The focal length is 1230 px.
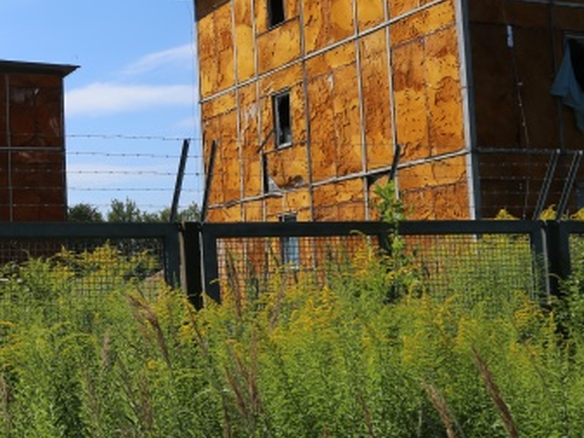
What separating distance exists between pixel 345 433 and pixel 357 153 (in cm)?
2033

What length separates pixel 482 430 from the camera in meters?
5.29

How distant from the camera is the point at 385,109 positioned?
24.5 m

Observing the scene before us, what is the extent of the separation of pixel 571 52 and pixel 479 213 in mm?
4363

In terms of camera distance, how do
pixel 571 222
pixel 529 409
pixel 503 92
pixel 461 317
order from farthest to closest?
1. pixel 503 92
2. pixel 571 222
3. pixel 461 317
4. pixel 529 409

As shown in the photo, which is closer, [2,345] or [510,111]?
[2,345]

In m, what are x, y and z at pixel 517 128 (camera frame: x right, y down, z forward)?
(4.06, -1.66, 23.15)

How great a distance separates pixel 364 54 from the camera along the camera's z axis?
25.0 metres

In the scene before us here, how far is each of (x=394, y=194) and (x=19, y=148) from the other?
2779cm

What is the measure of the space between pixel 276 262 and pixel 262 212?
1947 cm

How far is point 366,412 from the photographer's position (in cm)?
369

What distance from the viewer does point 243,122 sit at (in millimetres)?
29502

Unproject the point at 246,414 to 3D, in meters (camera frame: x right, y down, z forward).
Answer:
(-0.15, 0.63, 4.00)

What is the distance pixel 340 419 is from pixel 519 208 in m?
18.9

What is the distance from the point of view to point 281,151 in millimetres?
27990

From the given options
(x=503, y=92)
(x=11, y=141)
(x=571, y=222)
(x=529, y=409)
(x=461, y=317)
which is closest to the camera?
(x=529, y=409)

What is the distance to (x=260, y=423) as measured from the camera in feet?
15.7

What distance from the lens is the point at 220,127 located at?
3063cm

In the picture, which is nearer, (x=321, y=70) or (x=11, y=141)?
(x=321, y=70)

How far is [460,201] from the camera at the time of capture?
22762mm

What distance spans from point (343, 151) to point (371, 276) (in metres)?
17.4

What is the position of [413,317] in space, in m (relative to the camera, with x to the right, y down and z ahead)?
(0.59, 0.48, 6.25)

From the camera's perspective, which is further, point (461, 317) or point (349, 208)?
point (349, 208)
